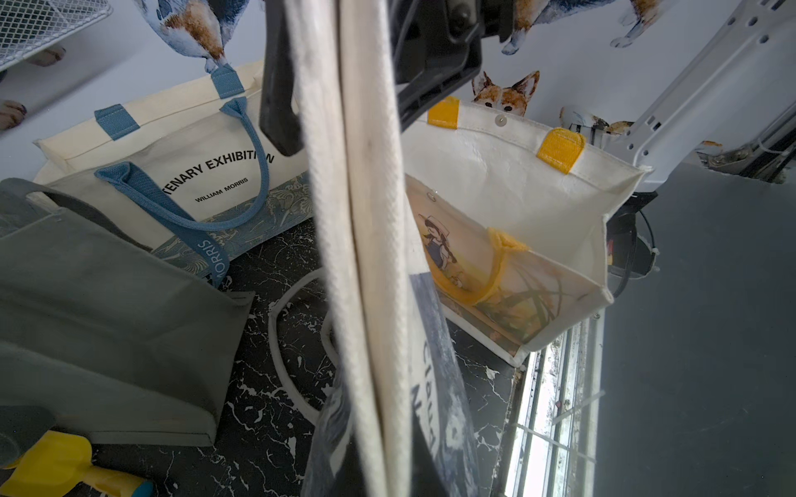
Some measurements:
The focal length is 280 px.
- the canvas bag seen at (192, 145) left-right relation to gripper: left
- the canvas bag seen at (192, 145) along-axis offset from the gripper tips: 32.6 cm
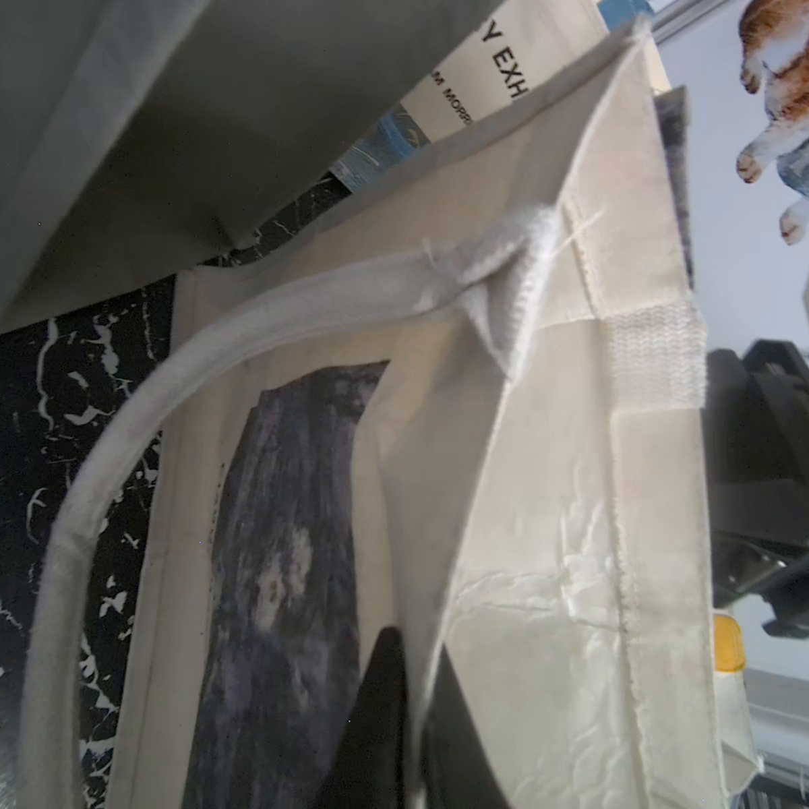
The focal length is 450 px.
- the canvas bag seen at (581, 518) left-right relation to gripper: right
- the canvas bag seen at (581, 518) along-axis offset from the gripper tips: 8.6 cm
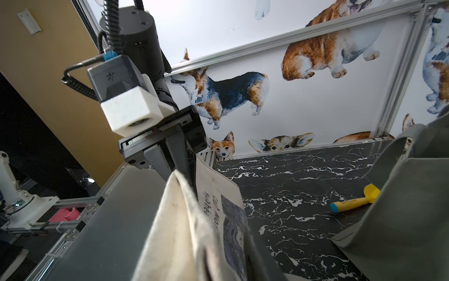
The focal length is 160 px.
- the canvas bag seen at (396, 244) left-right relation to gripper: right
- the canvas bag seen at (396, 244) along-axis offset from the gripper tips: 11.6 cm
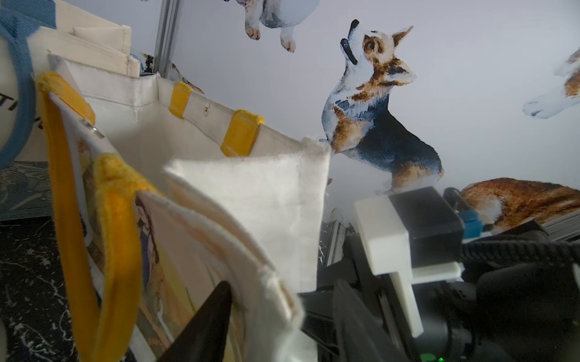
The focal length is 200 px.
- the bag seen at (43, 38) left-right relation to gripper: left
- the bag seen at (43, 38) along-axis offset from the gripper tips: 15.5 cm
